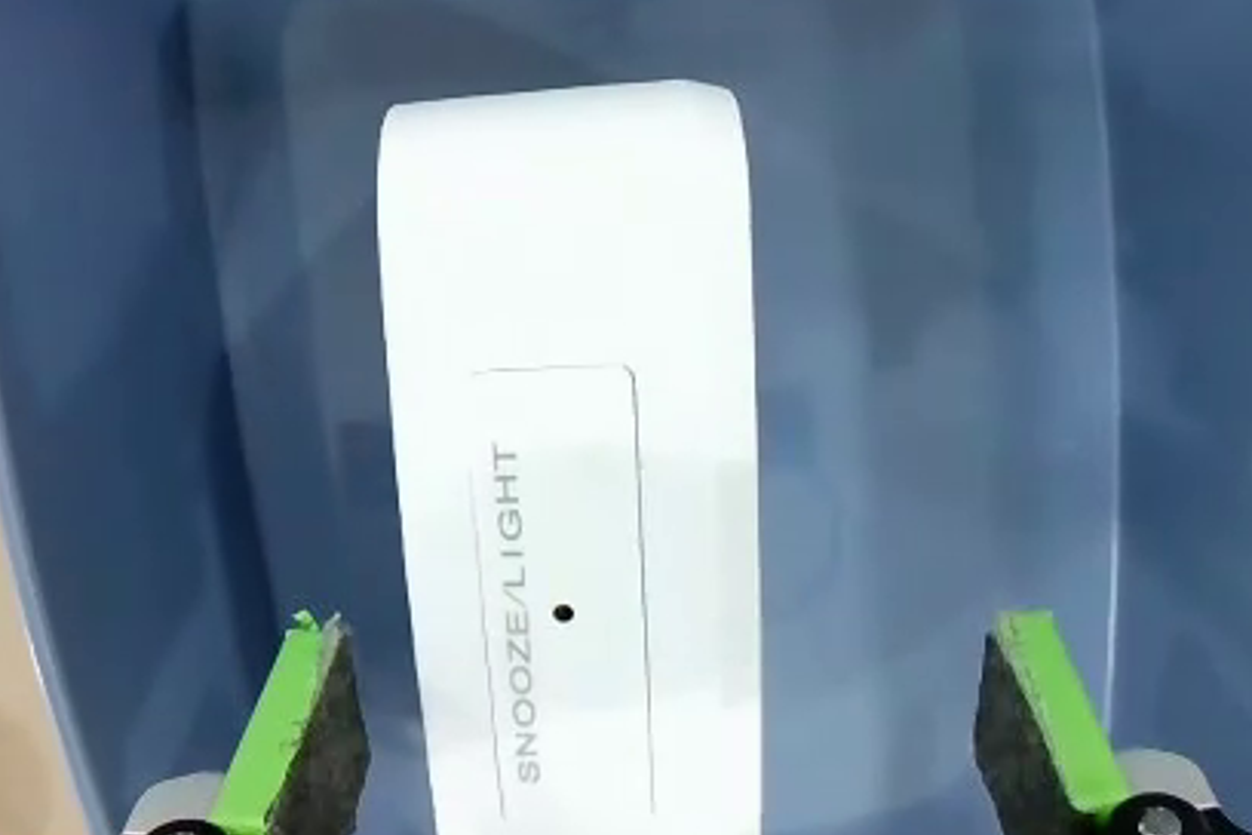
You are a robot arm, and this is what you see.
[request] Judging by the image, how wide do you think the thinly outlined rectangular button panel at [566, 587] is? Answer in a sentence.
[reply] My estimate is 2.1 cm.
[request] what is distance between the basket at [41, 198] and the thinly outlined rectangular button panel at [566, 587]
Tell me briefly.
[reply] Just about 8.9 cm.
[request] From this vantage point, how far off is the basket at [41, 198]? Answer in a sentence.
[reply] That's 13.7 cm.
